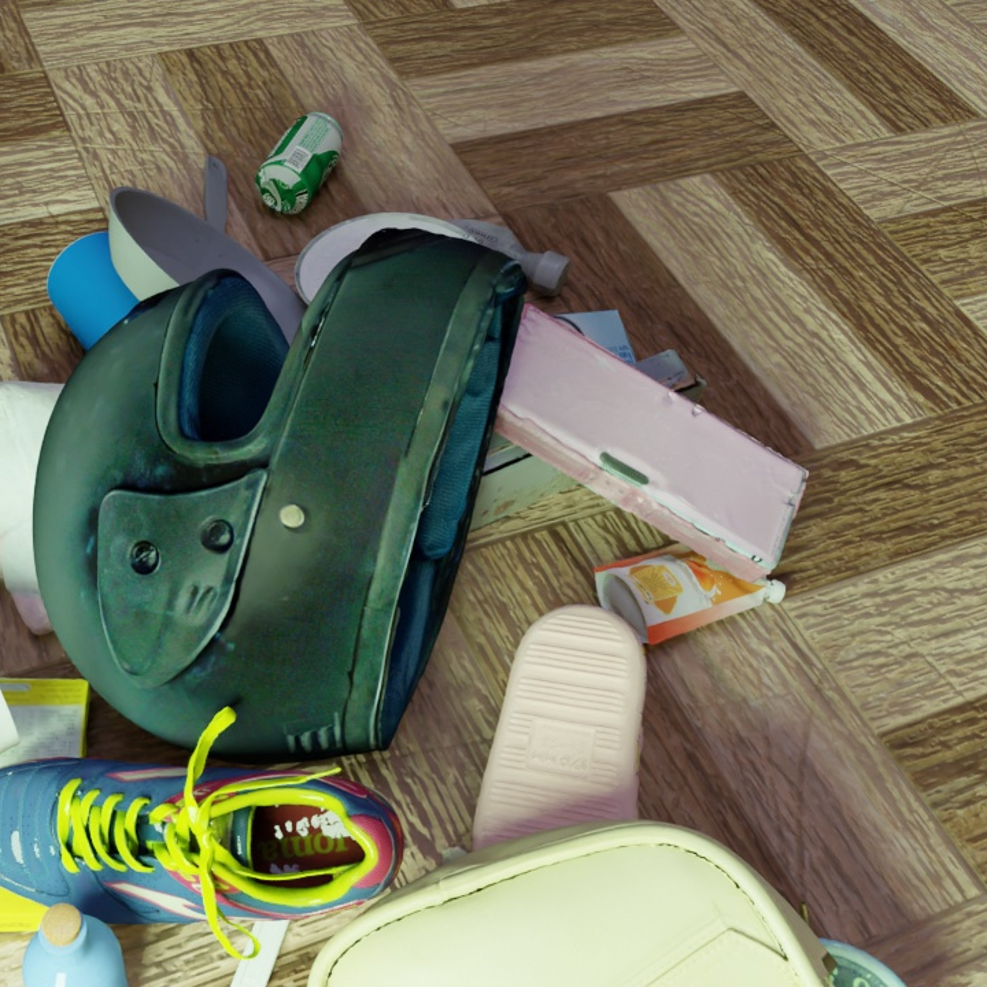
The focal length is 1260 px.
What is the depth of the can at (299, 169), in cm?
111.2
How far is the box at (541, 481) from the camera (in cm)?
90.6
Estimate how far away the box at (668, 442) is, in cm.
85.0
